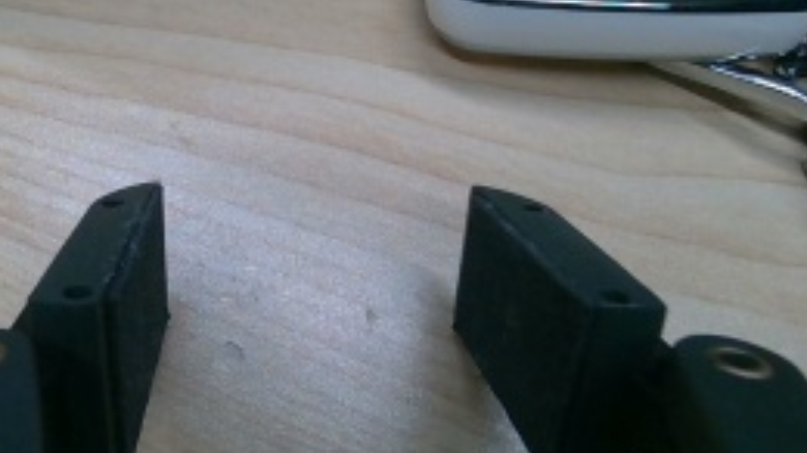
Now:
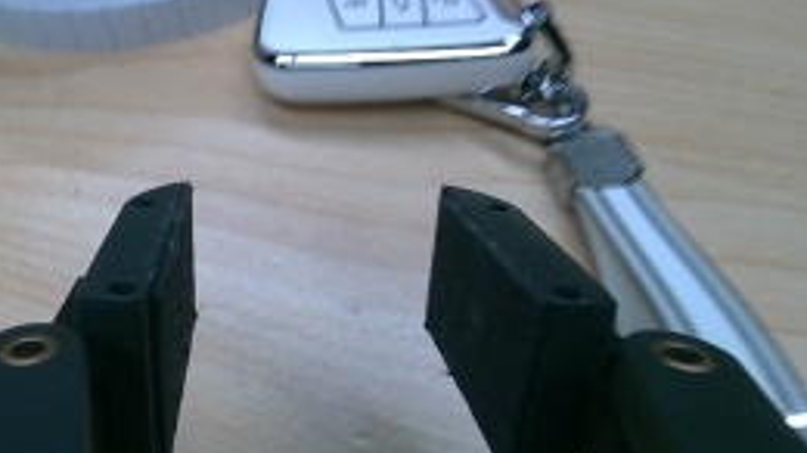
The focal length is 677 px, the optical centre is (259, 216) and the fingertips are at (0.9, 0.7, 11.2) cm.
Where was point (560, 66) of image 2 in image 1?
out of view
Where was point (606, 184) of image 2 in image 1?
out of view
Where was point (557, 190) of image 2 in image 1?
out of view
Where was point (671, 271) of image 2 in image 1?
out of view
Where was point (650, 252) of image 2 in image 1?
out of view
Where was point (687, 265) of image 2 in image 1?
out of view
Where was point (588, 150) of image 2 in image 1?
out of view
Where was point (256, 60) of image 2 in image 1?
out of view
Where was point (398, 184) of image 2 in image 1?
[605, 167]
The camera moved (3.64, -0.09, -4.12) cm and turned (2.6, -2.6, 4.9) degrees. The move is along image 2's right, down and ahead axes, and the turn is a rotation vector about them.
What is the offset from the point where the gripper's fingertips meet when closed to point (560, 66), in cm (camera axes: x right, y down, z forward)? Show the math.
Same point in image 1: out of view, so can't triangulate
Depth ≈ 15.6 cm
Right of the camera = (x - centre x) × depth / focal length = (560 - 259) × 15.6 / 677 = 6.9 cm
Down from the camera = (y - centre y) × depth / focal length = (66 - 216) × 15.6 / 677 = -3.5 cm
Offset = (right, down, depth) - fingertips = (6.9, -3.5, 15.6) - (0.9, 0.7, 11.2) = (6.0, -4.2, 4.4) cm
Between the fingers? no
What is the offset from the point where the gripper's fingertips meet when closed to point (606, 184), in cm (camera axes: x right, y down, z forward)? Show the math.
Same point in image 1: out of view, so can't triangulate
Depth ≈ 14.4 cm
Right of the camera = (x - centre x) × depth / focal length = (606 - 259) × 14.4 / 677 = 7.4 cm
Down from the camera = (y - centre y) × depth / focal length = (184 - 216) × 14.4 / 677 = -0.7 cm
Offset = (right, down, depth) - fingertips = (7.4, -0.7, 14.4) - (0.9, 0.7, 11.2) = (6.5, -1.4, 3.2) cm
Between the fingers? no
